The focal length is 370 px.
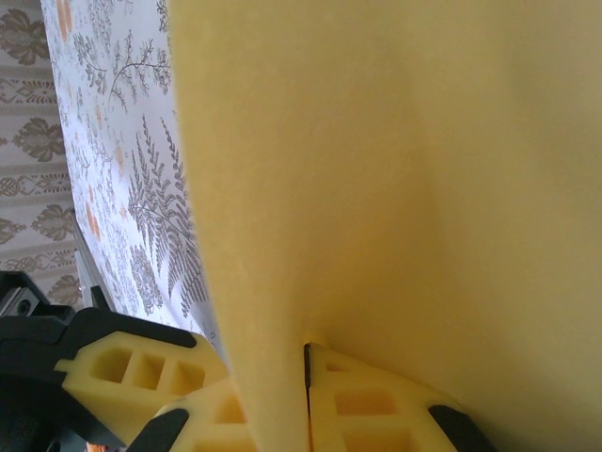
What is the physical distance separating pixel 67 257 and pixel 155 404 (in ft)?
2.209

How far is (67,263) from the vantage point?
0.663 m

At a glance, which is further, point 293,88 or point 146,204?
point 146,204

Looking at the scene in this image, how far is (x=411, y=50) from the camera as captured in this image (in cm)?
6.0

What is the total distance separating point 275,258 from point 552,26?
6.0cm

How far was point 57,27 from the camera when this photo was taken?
1.173 feet

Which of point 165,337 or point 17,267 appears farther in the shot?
point 17,267

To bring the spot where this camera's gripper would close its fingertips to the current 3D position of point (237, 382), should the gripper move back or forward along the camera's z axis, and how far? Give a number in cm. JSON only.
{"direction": "back", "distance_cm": 2.3}

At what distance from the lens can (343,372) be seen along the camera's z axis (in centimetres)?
7.6

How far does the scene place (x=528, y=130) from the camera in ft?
0.157

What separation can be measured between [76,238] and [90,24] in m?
0.433

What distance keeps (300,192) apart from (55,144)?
64.7 cm

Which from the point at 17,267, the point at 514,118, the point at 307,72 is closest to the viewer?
the point at 514,118

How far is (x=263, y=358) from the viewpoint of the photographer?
71 mm

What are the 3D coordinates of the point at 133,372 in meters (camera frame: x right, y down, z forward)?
(-0.052, 0.045, 0.112)

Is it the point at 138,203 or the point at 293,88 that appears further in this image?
the point at 138,203

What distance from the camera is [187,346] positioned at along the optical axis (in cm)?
12.2

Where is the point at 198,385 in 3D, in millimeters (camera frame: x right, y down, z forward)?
(-35, 53, 122)

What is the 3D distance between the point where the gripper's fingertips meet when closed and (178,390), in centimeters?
4.9

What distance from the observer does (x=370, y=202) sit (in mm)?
72

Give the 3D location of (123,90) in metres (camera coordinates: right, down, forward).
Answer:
(-0.103, -0.077, 0.208)

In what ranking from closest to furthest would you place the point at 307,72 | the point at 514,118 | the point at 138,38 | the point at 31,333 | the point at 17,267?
1. the point at 514,118
2. the point at 307,72
3. the point at 31,333
4. the point at 138,38
5. the point at 17,267

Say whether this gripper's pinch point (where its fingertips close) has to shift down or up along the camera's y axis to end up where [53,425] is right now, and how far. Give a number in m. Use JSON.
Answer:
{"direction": "down", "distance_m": 0.034}

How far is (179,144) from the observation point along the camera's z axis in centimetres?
15.3

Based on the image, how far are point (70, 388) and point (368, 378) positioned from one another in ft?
0.284

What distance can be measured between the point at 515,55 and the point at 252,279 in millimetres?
59

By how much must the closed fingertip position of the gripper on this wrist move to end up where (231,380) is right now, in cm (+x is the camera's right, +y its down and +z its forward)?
(-1.5, -0.6, -2.3)
